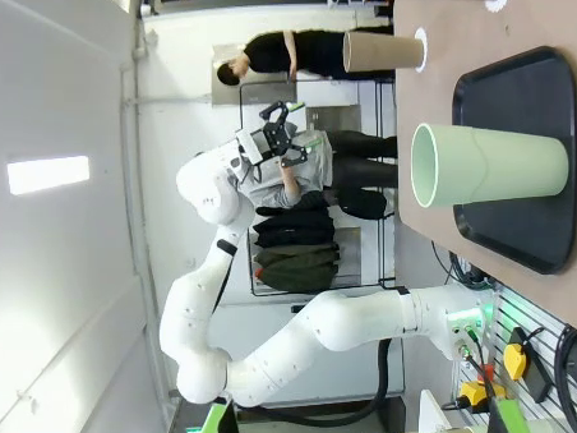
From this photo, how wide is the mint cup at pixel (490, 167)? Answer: 7.3 cm wide.
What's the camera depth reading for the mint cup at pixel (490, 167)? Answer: Roughly 43.5 cm.
